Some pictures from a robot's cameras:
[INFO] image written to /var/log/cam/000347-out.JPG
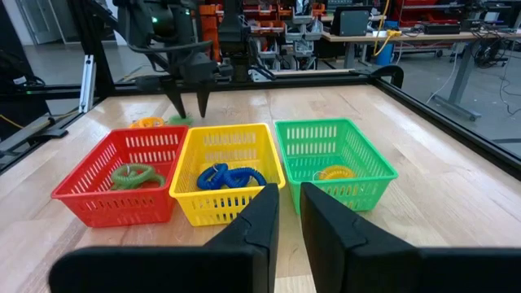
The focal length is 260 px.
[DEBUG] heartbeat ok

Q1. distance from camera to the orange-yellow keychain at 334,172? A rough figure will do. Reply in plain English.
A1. About 33 centimetres from the camera.

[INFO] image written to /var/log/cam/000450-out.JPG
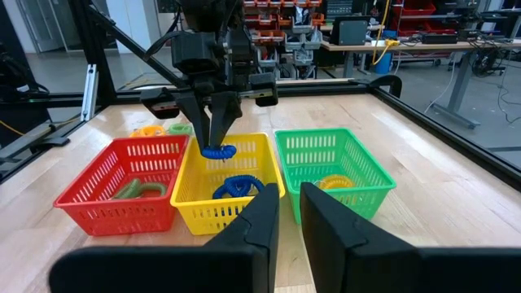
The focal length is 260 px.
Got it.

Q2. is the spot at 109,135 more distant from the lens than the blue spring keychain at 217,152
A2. yes

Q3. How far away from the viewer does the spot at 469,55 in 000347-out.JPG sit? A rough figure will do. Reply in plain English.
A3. It's 243 centimetres away.

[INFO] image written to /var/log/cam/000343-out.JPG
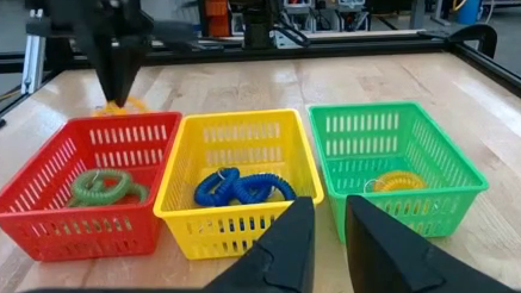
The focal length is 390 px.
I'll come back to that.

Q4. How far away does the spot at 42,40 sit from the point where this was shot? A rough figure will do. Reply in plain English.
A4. 65 centimetres.

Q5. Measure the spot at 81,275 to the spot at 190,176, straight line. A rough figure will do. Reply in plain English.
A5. ~11 centimetres

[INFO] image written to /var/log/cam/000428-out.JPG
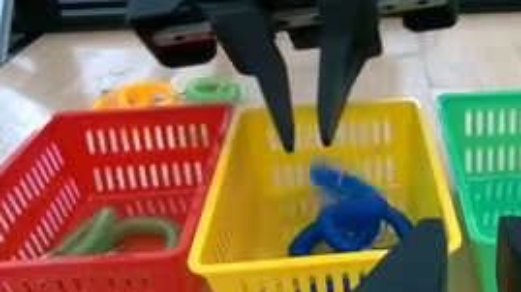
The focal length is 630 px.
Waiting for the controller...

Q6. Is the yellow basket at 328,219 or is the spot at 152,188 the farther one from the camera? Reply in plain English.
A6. The spot at 152,188 is further.

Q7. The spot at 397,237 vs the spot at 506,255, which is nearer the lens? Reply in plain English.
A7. The spot at 506,255 is closer.

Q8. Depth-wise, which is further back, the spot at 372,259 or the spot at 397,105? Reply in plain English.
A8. That's the spot at 397,105.

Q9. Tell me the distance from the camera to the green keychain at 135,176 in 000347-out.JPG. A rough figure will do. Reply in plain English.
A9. 33 centimetres.

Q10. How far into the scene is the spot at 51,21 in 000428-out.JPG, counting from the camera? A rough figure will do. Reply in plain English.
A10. I'd estimate 76 centimetres.

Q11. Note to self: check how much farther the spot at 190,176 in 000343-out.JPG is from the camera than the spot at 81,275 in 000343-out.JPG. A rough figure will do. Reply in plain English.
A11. 6 centimetres behind.

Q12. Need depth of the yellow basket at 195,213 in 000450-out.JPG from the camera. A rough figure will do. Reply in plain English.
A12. Somewhere near 26 centimetres.

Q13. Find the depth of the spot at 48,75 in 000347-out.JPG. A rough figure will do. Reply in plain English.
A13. Looks like 310 centimetres.

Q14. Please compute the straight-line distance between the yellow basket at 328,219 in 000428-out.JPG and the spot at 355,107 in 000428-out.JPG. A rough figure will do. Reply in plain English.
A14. It comes to 9 centimetres.

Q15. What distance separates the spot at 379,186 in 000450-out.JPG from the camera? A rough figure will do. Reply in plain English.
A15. About 28 centimetres.

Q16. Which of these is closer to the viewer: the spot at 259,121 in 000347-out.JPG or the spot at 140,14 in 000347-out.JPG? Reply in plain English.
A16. The spot at 140,14 in 000347-out.JPG, by the look of it.

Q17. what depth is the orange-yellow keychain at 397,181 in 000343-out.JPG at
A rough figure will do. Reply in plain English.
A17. Around 32 centimetres.

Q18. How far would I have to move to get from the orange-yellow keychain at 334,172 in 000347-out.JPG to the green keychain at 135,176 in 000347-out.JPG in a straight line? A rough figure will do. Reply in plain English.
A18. Close to 25 centimetres.

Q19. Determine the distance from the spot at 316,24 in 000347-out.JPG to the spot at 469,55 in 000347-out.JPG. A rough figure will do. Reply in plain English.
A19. It comes to 155 centimetres.

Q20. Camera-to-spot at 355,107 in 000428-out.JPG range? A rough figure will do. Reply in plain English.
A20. It's roughly 37 centimetres from the lens.

